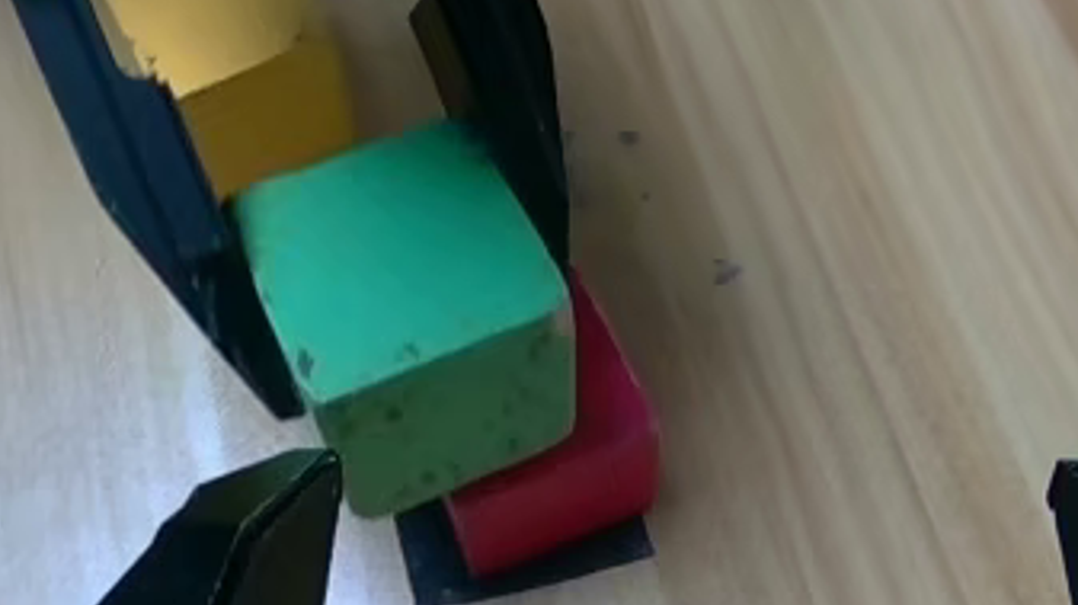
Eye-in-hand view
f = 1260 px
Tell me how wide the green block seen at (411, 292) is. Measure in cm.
About 4 cm, judging by the image.
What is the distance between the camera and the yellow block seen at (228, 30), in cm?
Approximately 27 cm.
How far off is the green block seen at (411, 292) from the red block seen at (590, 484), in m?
Best guess: 0.06 m.
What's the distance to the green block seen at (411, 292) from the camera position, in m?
That's 0.19 m.
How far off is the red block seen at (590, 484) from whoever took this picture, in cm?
Roughly 24 cm from the viewpoint.
